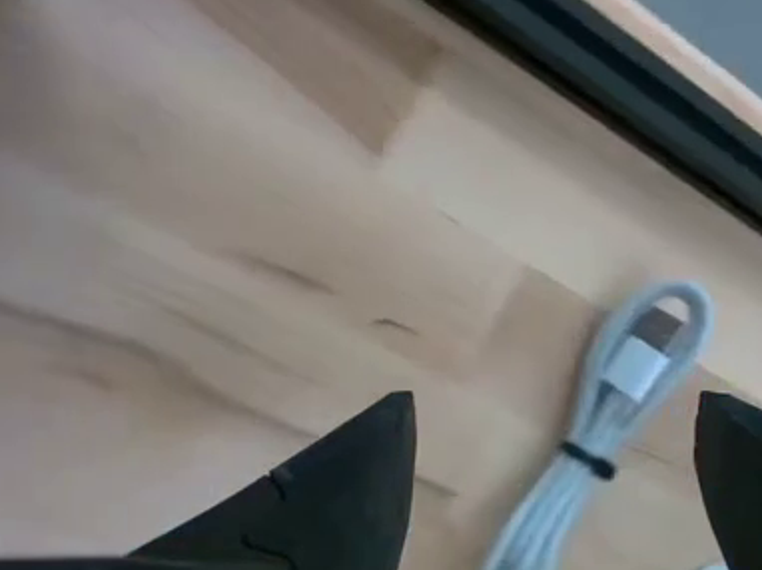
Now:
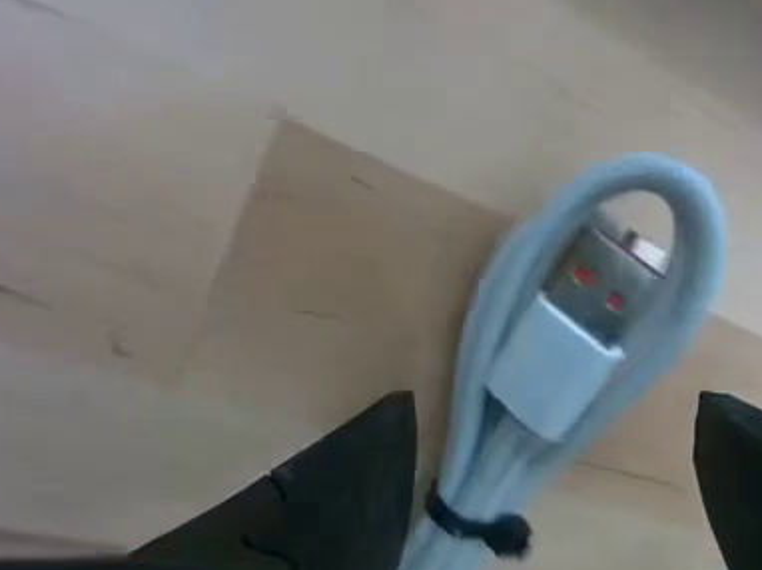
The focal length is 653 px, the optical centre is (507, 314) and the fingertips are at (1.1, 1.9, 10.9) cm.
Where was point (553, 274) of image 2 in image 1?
[636, 327]
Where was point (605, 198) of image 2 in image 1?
[654, 297]
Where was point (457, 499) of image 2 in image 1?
[582, 440]
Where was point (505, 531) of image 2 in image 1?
[604, 464]
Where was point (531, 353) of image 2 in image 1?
[627, 359]
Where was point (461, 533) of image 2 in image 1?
[581, 461]
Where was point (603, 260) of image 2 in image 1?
[653, 325]
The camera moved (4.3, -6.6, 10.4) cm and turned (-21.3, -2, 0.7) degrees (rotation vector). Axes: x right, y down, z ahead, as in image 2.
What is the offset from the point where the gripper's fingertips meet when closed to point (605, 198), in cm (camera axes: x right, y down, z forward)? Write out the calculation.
Same point in image 1: (654, 297)
Lens distortion: small
Without the rotation = (654, 297) rotated by (21.3, 2, -0.7) degrees = (690, 36)
Parallax in y = 36 - 198 = -162 px
Pixels from centre = 36 - 314 = -278 px
Depth = (focal length * move down - pixels from centre * move ahead) / parallax = (653 * (-6.6) - (-278) * 10.4) / (-162) = (-4309.8 - (-2891.2)) / (-162) = -1418.6 / (-162) = 8.8 cm
Right of the camera = (x - centre x) * depth / focal length = (605 - 507) * 8.8 / 653 = 1.3 cm
Down from the camera = (y - centre y) * depth / focal length = (198 - 314) * 8.8 / 653 = -1.6 cm
From the fingertips = (right, down, depth) - fingertips = (1.3, -1.6, 8.8) - (1.1, 1.9, 10.9) = (0.2, -3.5, -2.1) cm
Is that point where the fingertips would close? no
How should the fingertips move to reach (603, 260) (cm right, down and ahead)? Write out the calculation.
Same point in image 1: (653, 325)
Lens distortion: small
Without the rotation = (653, 325) rotated by (21.3, 2, -0.7) degrees = (687, 69)
Parallax in y = 69 - 260 = -191 px
Pixels from centre = 69 - 314 = -245 px
Depth = (focal length * move down - pixels from centre * move ahead) / parallax = (653 * (-6.6) - (-245) * 10.4) / (-191) = (-4309.8 - (-2548)) / (-191) = -1761.8 / (-191) = 9.2 cm
Right of the camera = (x - centre x) * depth / focal length = (603 - 507) * 9.2 / 653 = 1.4 cm
Down from the camera = (y - centre y) * depth / focal length = (260 - 314) * 9.2 / 653 = -0.8 cm
From the fingertips = (right, down, depth) - fingertips = (1.4, -0.8, 9.2) - (1.1, 1.9, 10.9) = (0.3, -2.7, -1.7) cm
Is that point where the fingertips would close? no
